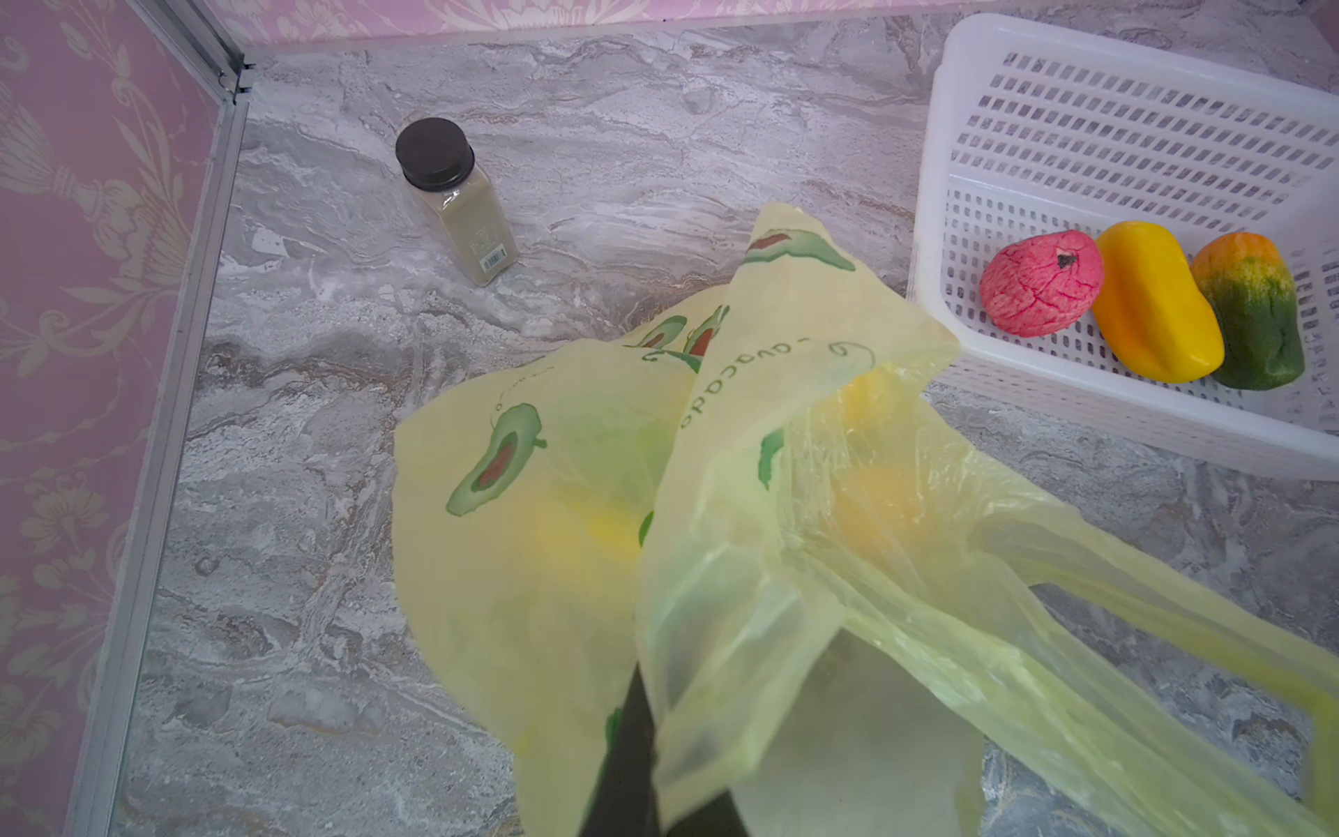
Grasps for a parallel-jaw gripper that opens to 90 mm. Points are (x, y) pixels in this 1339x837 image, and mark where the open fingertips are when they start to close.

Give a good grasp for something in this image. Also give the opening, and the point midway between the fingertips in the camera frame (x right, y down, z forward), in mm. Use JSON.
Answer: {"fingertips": [[402, 206], [499, 165]], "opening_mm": 68, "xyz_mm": [-141, -139, 310]}

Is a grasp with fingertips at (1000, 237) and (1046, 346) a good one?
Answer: Yes

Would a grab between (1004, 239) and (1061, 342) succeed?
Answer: Yes

